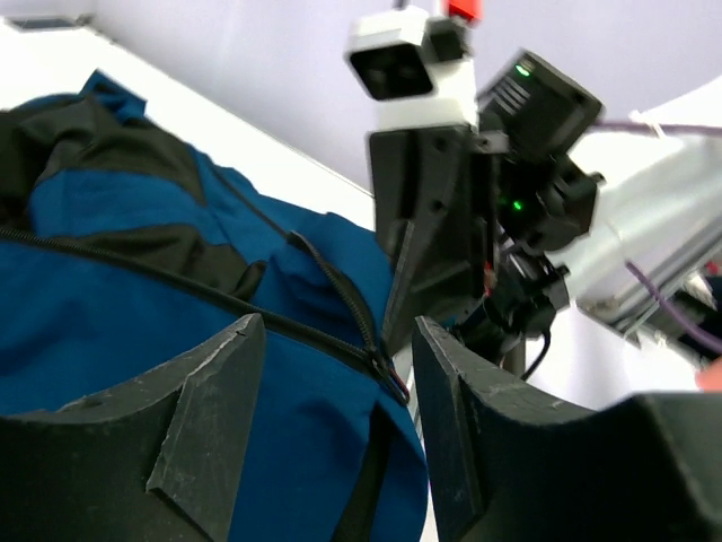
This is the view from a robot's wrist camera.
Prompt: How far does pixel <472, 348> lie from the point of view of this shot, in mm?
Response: 514 mm

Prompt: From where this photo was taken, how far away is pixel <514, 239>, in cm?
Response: 35.2 cm

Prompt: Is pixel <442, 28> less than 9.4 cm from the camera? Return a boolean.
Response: False

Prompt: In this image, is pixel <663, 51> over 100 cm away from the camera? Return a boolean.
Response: False

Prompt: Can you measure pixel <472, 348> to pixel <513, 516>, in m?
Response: 0.470 m

